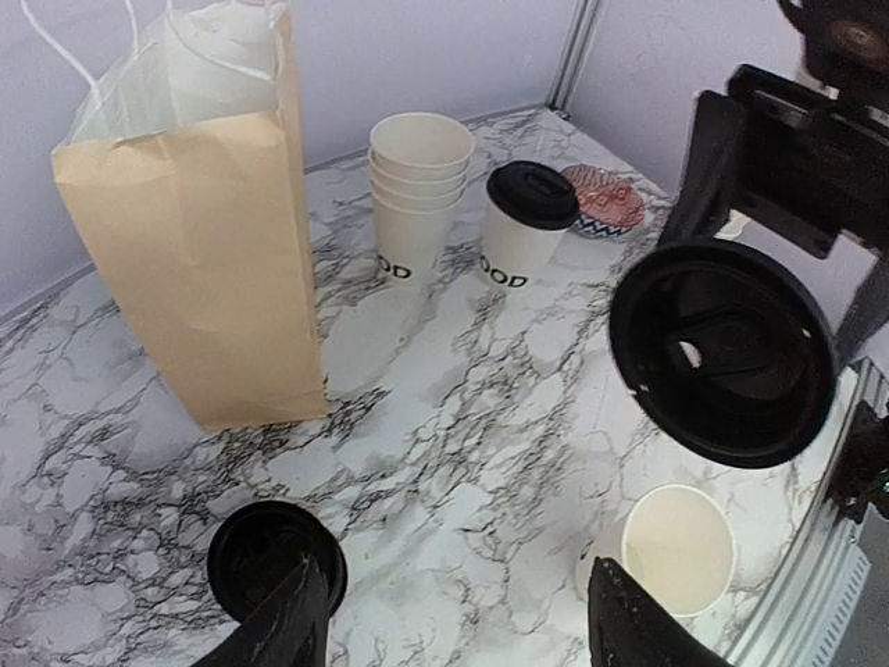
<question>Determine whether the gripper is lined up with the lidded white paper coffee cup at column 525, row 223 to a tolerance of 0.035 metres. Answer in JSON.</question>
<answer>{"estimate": false}</answer>
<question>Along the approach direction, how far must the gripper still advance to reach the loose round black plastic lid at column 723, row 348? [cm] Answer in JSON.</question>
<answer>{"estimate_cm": 7.3}</answer>
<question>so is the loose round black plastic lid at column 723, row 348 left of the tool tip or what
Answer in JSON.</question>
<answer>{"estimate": false}</answer>
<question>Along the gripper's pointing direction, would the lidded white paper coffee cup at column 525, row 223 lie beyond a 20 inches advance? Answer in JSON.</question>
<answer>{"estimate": false}</answer>
